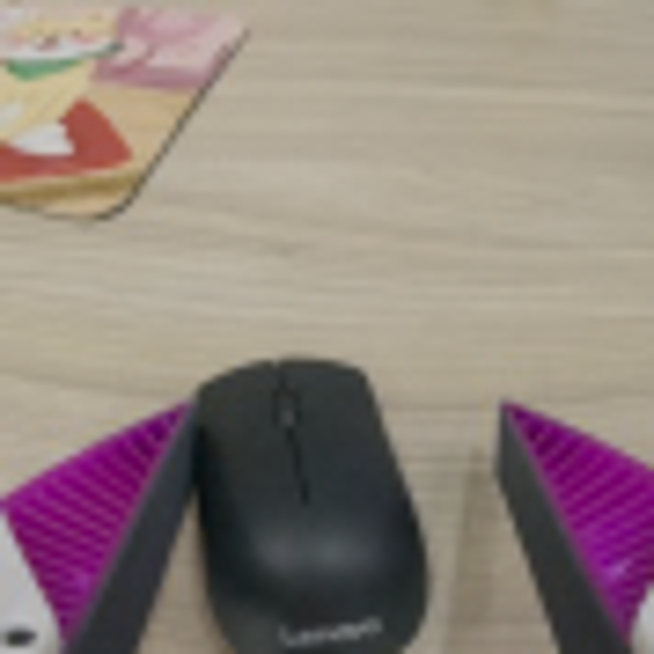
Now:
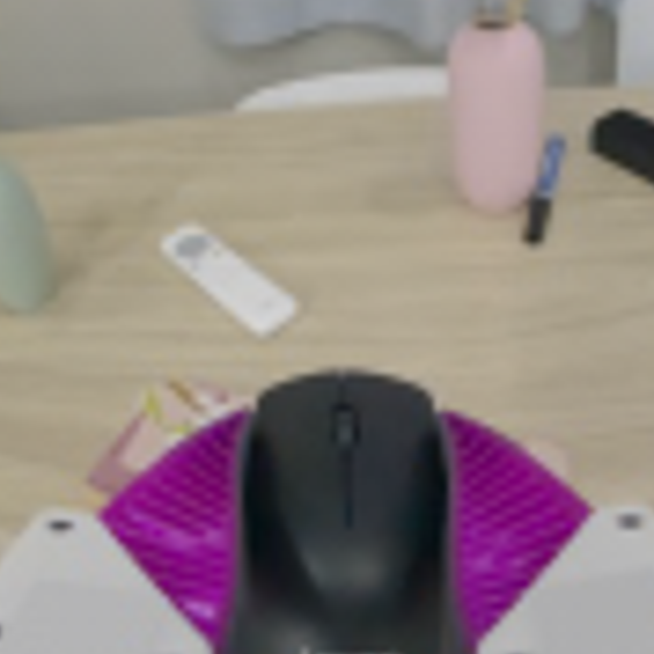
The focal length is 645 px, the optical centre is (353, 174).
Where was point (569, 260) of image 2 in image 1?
out of view
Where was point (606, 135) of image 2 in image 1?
out of view
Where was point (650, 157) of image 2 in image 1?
out of view
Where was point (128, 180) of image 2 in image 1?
out of view
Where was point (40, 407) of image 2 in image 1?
out of view
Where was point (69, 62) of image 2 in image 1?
out of view
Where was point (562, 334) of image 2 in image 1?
out of view
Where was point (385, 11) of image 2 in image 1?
out of view
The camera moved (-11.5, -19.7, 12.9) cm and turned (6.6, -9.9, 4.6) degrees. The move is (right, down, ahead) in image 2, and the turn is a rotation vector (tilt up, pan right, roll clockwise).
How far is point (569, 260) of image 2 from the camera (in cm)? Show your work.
Match in image 1: out of view, so can't triangulate
Depth by eye: about 44.2 cm
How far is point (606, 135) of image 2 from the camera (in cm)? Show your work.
Match in image 1: out of view, so can't triangulate
Depth by eye: about 53.0 cm
